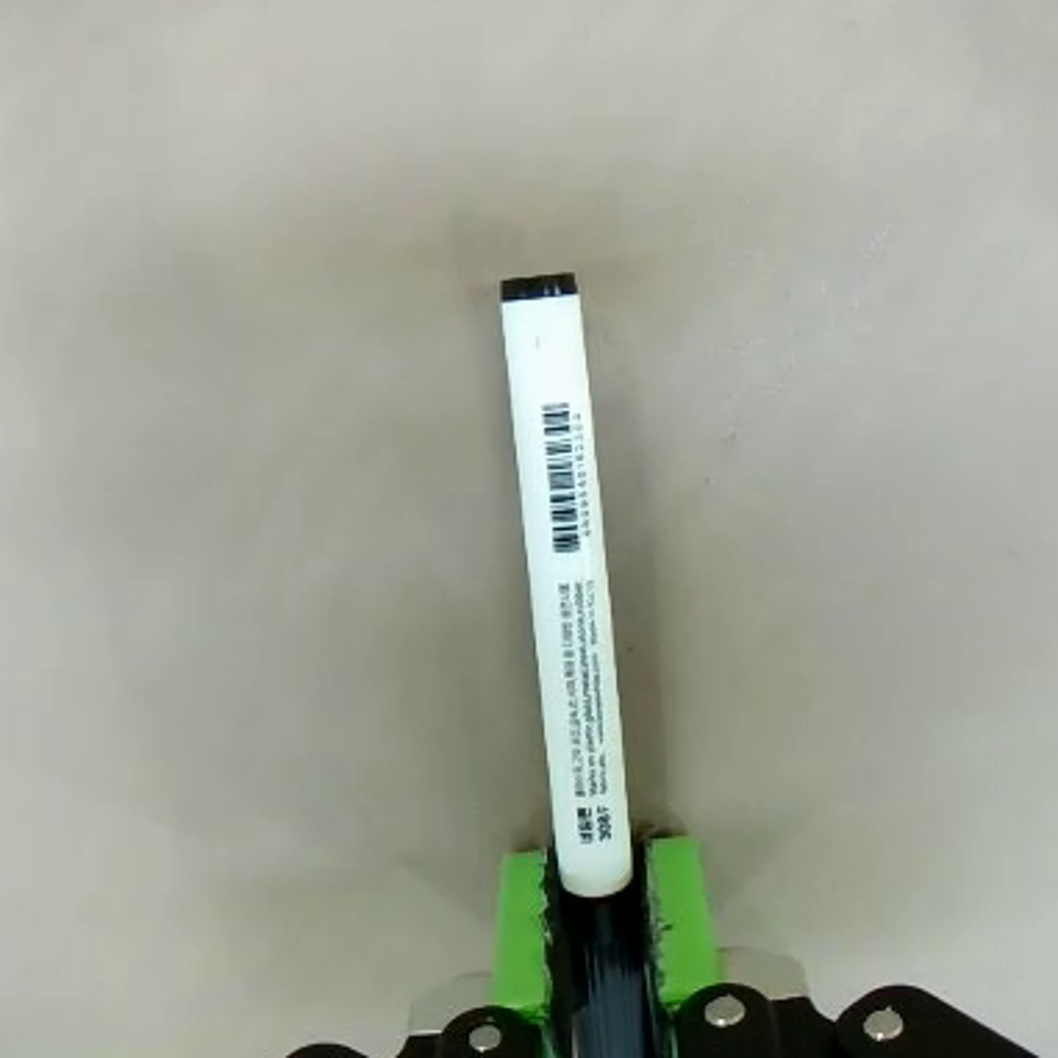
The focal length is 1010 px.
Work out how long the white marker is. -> 8.2 cm.
